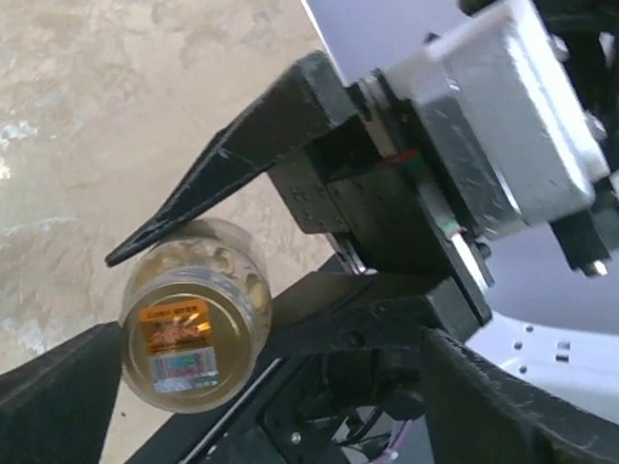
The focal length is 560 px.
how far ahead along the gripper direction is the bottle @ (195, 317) roughly 0.7 cm
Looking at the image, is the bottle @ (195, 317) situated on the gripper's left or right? left
